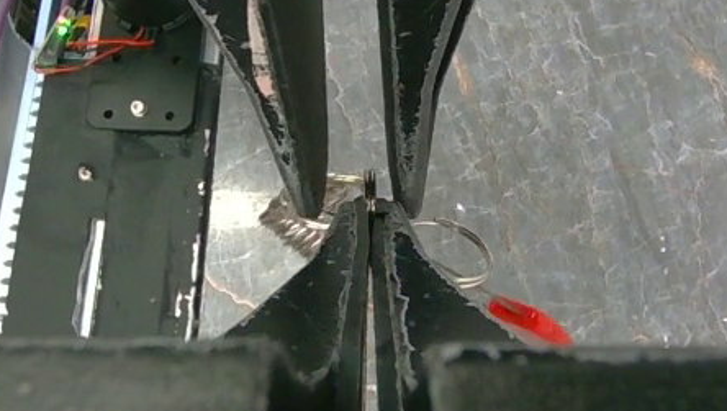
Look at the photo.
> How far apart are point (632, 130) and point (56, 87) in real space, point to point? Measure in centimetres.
38.4cm
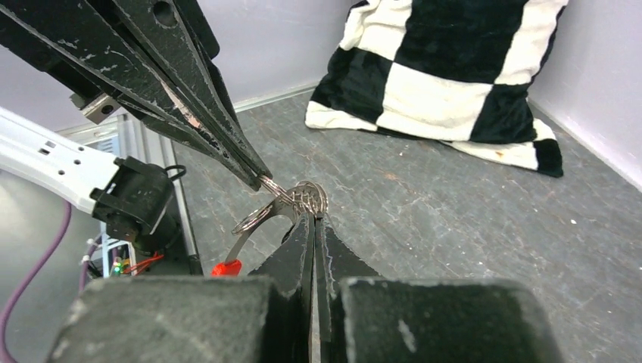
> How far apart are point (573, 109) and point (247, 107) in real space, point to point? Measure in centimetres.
64.0cm
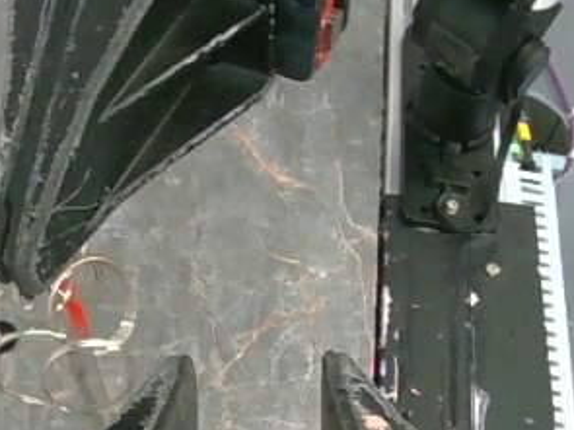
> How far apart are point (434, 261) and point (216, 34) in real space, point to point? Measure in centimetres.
42.1cm
